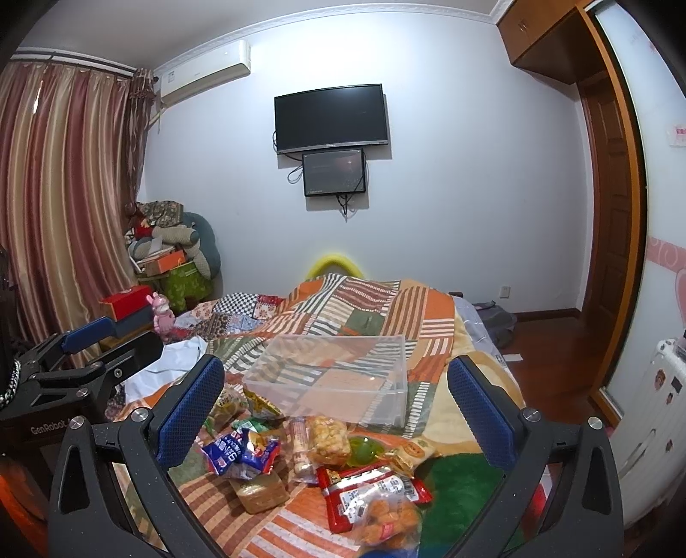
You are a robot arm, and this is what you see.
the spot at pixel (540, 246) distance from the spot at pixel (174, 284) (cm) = 261
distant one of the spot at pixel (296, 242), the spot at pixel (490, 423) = spot at pixel (296, 242)
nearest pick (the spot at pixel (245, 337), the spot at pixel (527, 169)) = spot at pixel (245, 337)
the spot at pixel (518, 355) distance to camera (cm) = 134
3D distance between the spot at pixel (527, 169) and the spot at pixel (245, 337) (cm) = 200
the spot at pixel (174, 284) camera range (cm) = 152
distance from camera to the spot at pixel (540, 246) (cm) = 153
